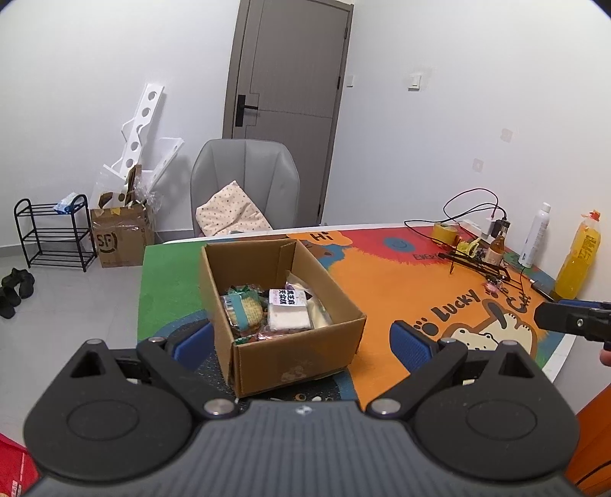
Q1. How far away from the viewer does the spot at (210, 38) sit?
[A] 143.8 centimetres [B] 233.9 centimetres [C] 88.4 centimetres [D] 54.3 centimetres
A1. [A] 143.8 centimetres

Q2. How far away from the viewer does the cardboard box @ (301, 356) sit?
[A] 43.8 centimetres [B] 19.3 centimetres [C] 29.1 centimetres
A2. [C] 29.1 centimetres

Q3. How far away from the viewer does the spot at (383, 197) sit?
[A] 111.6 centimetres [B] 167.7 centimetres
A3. [B] 167.7 centimetres

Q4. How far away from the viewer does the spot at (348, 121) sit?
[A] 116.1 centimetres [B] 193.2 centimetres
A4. [B] 193.2 centimetres

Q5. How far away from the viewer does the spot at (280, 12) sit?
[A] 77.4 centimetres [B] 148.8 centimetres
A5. [B] 148.8 centimetres

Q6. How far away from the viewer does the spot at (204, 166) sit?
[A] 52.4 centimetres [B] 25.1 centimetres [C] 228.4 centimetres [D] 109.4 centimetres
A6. [D] 109.4 centimetres

